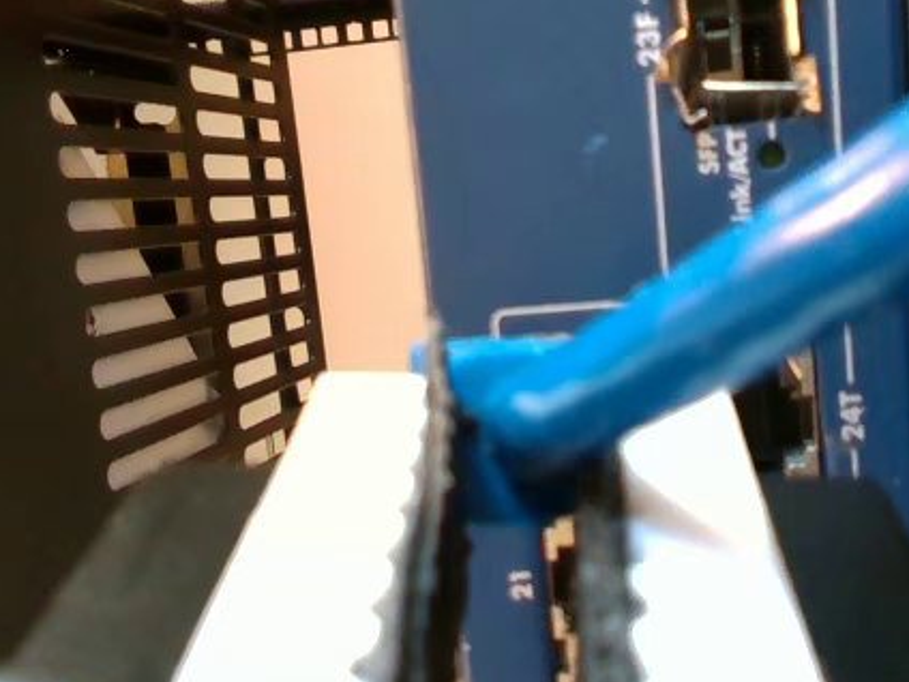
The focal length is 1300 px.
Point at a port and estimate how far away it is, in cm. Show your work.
Pixel: (734, 65)
Opposite edges: (675, 28), (801, 14)
Size in pixels = sqrt((801 - 675)^2 + (28 - 14)^2) = 127 px
Physical size: about 1.2 cm
Depth = focal length * physical size / size in pixels = 1300 * 1.2 / 127 = 12.3 cm
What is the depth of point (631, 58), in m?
0.124
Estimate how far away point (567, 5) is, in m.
0.125
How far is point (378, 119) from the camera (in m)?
0.630
